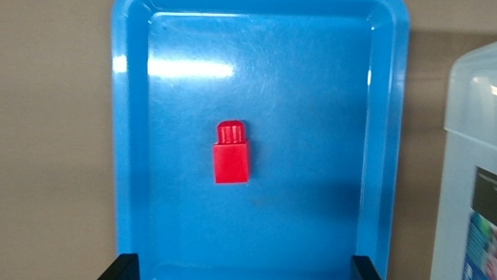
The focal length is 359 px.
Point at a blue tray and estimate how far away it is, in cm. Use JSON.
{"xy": [135, 193], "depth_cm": 35.3}
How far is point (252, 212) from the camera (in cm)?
37.1
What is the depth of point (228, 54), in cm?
34.8
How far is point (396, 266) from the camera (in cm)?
37.4
